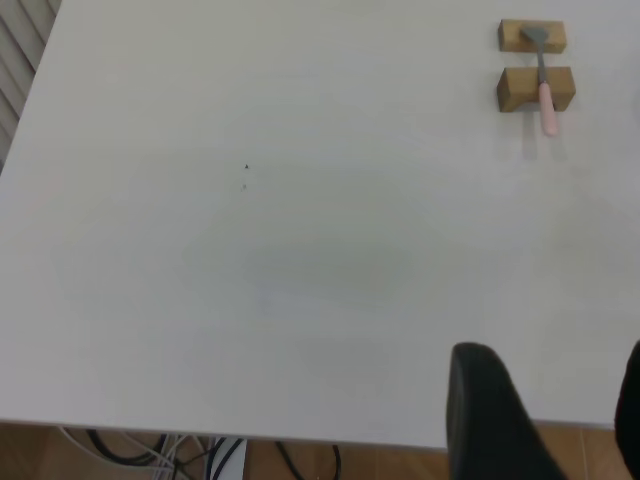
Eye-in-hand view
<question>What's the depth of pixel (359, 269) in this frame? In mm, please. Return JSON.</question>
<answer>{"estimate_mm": 515}</answer>
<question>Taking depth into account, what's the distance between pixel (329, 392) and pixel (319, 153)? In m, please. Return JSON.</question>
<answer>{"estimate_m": 0.220}</answer>
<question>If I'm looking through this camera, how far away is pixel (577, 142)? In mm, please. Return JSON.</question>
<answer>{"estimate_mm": 566}</answer>
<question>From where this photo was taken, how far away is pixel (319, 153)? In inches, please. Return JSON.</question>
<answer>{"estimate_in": 22.3}</answer>
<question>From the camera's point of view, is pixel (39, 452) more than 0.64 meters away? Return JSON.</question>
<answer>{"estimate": true}</answer>
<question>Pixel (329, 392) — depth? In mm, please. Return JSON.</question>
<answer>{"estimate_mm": 471}</answer>
